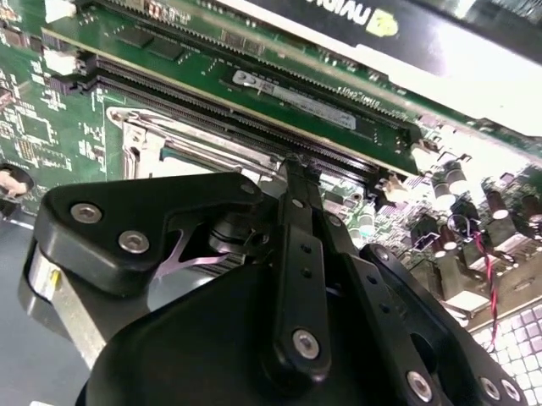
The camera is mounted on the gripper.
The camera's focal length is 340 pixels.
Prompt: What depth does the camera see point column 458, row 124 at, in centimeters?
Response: About 6.2 cm.

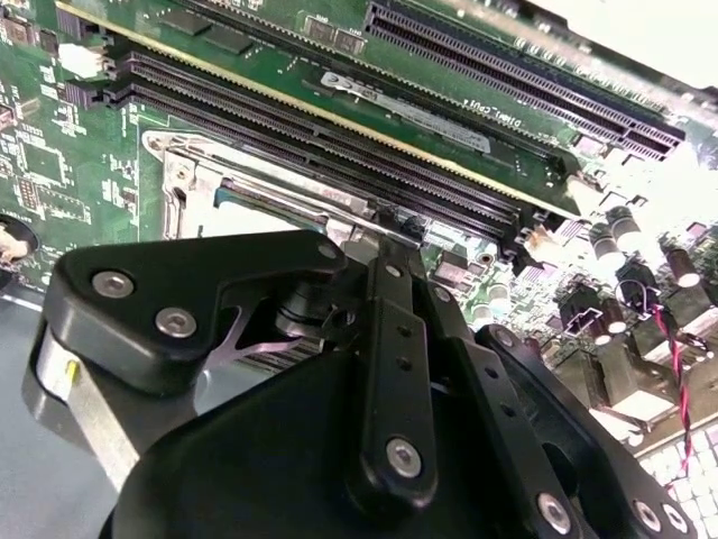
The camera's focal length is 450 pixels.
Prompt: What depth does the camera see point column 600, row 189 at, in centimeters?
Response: About 13.4 cm.

